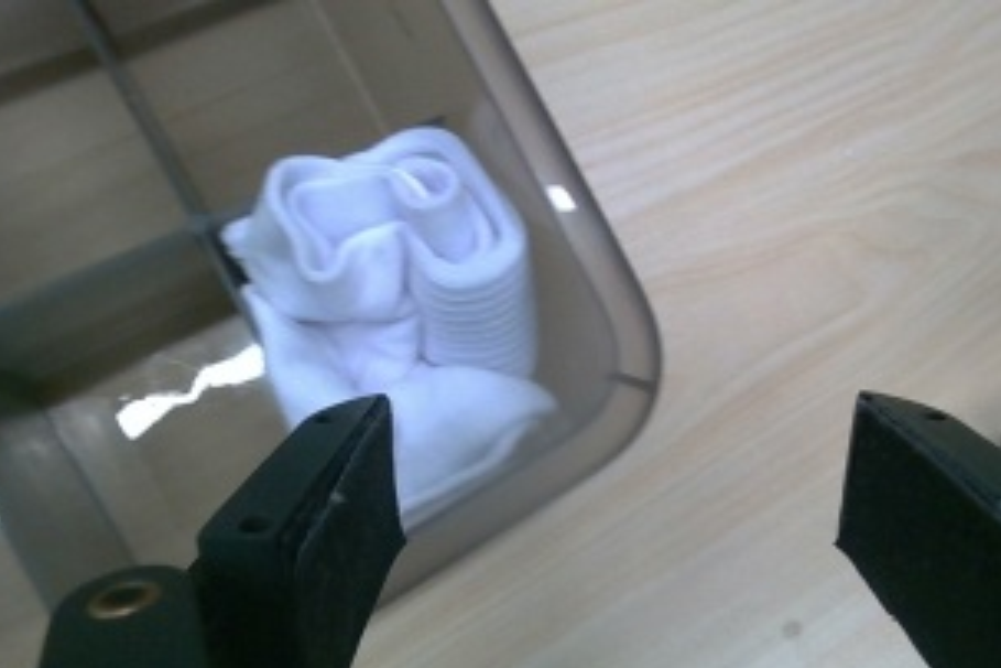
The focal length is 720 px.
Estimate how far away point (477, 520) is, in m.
0.207
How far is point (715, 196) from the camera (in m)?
0.233
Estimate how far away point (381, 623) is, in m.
0.198
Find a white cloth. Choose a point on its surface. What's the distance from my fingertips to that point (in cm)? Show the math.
Where the fingertips would meet: pixel (613, 444), depth: about 11.4 cm
White cloth: pixel (378, 243), depth: about 14.6 cm
Forward = object depth - fingertip depth = 14.6 - 11.4 = 3.2 cm
Right of the fingertips: about -4.5 cm
Down from the fingertips: about -3.9 cm
Distance = sqrt(forward^2 + right^2 + down^2) = sqrt(3.2^2 + (-4.5)^2 + (-3.9)^2) = 6.8 cm
